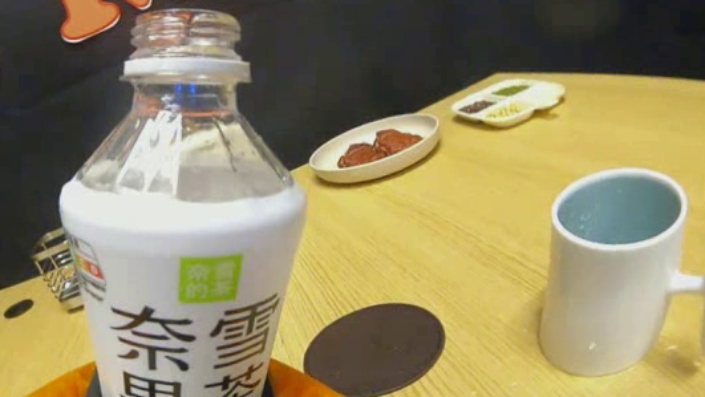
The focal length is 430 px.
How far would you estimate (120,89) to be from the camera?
595 mm

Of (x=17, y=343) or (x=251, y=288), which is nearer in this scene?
(x=251, y=288)

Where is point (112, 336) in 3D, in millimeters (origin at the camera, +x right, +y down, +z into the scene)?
(-53, 39, 86)

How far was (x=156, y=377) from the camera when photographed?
8.9cm

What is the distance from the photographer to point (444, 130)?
648 millimetres

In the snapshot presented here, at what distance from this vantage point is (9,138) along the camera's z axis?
54.5 centimetres

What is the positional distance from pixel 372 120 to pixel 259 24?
0.912 feet

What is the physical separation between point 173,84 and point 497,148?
51.8cm

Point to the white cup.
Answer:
(615, 268)

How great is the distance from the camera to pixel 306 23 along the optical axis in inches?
27.11

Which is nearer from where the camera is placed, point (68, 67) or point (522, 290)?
point (522, 290)

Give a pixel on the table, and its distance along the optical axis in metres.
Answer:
(515,243), 0.374 metres

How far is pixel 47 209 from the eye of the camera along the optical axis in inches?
23.98

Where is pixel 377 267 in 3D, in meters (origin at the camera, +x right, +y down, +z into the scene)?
(0.026, 0.071, 0.396)

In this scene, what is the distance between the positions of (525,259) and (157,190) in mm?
339

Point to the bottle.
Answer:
(183, 268)

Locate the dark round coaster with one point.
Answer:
(375, 349)

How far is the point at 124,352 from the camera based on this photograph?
3.42 inches

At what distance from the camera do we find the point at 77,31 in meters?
0.534

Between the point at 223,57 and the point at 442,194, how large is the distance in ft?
1.374

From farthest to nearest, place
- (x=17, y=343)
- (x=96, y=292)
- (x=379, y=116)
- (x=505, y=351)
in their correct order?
(x=379, y=116), (x=17, y=343), (x=505, y=351), (x=96, y=292)
